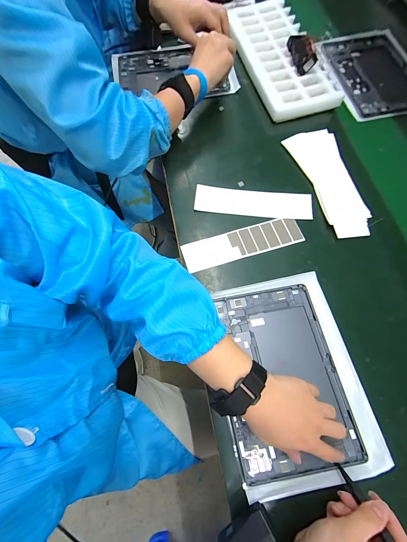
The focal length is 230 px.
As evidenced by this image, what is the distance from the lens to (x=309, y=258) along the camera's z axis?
431 millimetres

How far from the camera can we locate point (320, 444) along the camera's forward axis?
0.874 feet

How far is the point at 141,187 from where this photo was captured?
704mm

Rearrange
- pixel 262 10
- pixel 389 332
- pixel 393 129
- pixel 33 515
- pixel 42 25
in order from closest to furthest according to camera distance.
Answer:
pixel 33 515
pixel 42 25
pixel 389 332
pixel 393 129
pixel 262 10

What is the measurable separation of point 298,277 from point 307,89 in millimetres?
426

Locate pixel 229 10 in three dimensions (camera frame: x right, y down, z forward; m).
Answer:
(0.054, -0.633, 0.660)

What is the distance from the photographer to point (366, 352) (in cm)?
37.3

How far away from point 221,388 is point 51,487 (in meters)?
0.186

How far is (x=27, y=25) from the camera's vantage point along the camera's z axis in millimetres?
306

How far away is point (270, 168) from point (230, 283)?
10.62 inches

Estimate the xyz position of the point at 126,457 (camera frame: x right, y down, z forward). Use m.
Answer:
(-0.150, 0.360, 0.393)

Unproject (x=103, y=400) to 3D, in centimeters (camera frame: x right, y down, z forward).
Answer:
(-12.2, 15.9, 25.3)

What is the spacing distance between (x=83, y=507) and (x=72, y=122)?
1.231 metres

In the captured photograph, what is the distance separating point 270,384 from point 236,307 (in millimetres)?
149

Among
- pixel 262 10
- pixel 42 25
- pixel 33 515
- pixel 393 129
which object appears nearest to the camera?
pixel 33 515

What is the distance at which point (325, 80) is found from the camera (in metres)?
0.571

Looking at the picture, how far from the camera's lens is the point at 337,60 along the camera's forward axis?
0.657 m

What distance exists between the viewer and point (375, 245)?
0.439 metres

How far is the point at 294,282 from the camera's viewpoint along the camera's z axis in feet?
1.327

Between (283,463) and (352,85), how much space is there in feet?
2.599

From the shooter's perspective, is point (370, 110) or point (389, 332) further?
point (370, 110)

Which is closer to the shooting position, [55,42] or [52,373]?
[52,373]

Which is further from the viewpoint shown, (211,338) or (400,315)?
(400,315)
